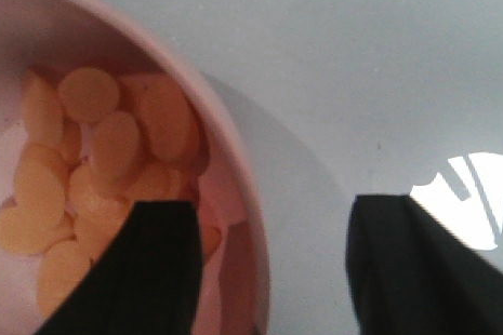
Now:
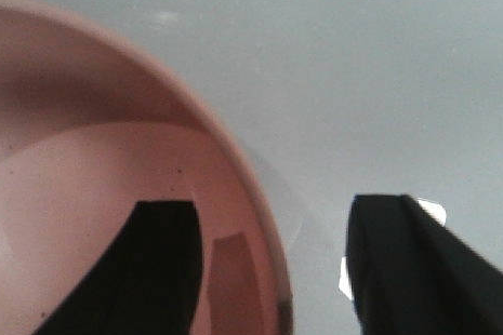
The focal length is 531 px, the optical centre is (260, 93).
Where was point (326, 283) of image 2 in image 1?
[414, 141]
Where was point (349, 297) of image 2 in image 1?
[441, 151]
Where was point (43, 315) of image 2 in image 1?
hidden
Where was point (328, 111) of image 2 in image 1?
out of view
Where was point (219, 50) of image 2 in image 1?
out of view
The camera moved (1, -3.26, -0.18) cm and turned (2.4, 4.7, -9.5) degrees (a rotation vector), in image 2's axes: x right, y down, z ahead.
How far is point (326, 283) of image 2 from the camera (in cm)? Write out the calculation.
Same point in image 1: (414, 141)
Lens distortion: small
Corrected for the turn = (414, 141) rotated by (-2.4, -4.7, 9.5) degrees = (357, 183)
Shift in y = 183 - 283 = -100 px
Pixels from centre = 183 - 93 = 90 px
Depth = (focal length * move down - pixels from centre * move ahead) / shift = (531 * (-3.26) - 90 * (-0.18)) / (-100) = (-1731.06 - (-16.2)) / (-100) = -1714.86 / (-100) = 17.1 cm
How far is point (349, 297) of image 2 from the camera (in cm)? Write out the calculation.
Same point in image 1: (441, 151)
Lens distortion: small
Corrected for the turn = (441, 151) rotated by (-2.4, -4.7, 9.5) degrees = (381, 197)
Shift in y = 197 - 297 = -100 px
Pixels from centre = 197 - 93 = 104 px
Depth = (focal length * move down - pixels from centre * move ahead) / shift = (531 * (-3.26) - 104 * (-0.18)) / (-100) = (-1731.06 - (-18.72)) / (-100) = -1712.34 / (-100) = 17.1 cm
